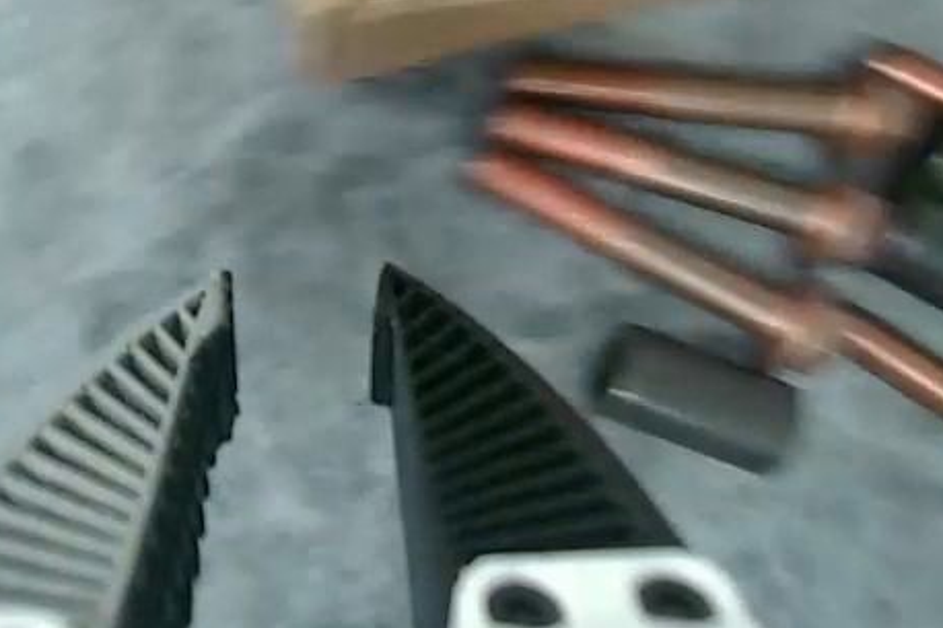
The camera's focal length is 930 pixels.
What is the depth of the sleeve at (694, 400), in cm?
16.5
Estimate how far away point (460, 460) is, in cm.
9.6
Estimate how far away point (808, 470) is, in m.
0.178
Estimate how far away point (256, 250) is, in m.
0.179
